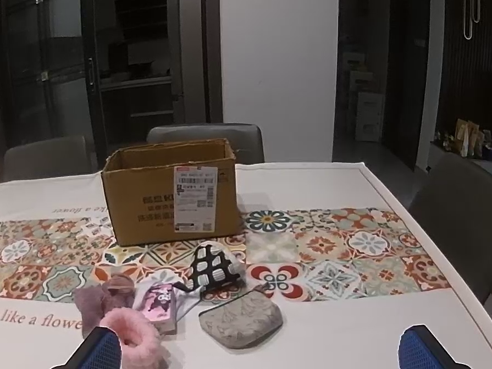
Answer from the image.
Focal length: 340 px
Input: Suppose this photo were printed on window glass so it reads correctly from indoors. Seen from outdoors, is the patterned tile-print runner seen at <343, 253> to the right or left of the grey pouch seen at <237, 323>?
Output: Left
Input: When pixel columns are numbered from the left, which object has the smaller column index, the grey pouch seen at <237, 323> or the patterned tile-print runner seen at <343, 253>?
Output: The grey pouch
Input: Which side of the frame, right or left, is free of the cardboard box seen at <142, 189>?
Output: Right
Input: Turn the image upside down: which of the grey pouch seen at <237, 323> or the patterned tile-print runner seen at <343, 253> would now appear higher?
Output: The grey pouch
